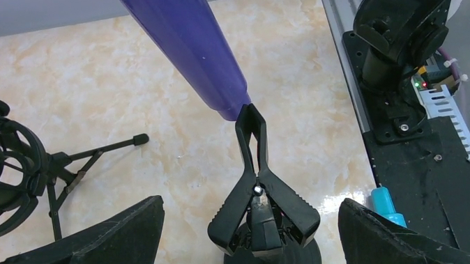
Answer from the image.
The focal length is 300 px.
(1) Work out how far left or right the purple microphone at column 178, row 22 is from the claw.
Options: left 0.031 m | right 0.031 m
Solution: left 0.031 m
(2) Quick check: fingertips to the purple microphone at column 178, row 22, along the approach axis, how far?
Options: 0.027 m | 0.054 m
Solution: 0.054 m
